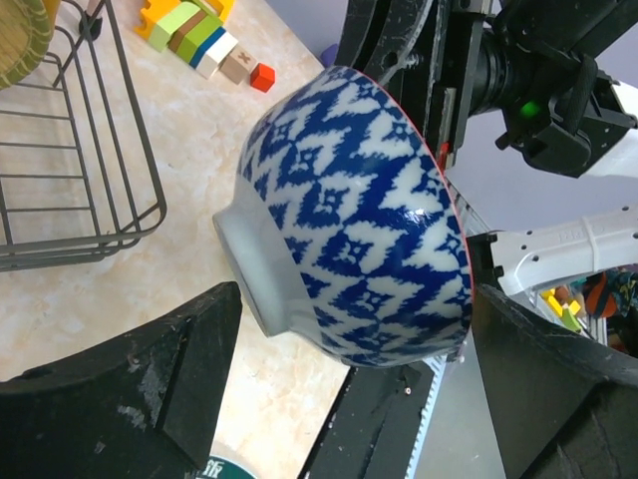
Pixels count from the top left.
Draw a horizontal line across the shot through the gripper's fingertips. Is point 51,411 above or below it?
Point 51,411 appears below the gripper's fingertips in the shot.
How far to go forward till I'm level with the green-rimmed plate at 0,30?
221 mm ahead.
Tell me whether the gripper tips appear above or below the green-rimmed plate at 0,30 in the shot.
In the shot, the gripper tips are below the green-rimmed plate at 0,30.
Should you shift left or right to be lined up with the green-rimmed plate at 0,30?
I'd say left.
